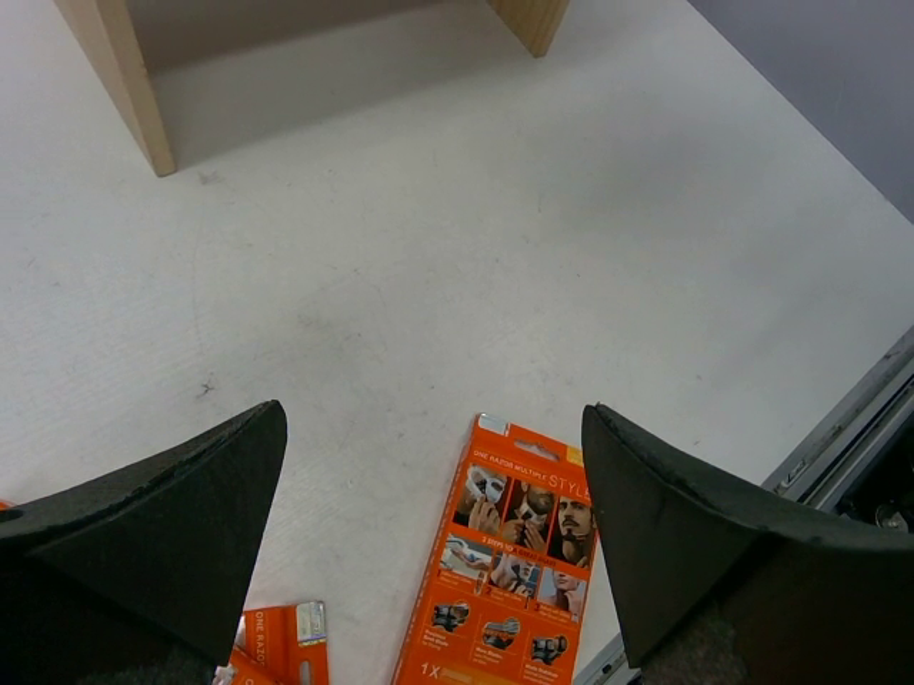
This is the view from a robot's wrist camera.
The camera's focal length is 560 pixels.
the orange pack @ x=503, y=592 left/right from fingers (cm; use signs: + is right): +3.4
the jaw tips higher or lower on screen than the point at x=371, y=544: higher
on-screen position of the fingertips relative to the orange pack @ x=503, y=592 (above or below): above
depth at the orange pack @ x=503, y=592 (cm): 33.7
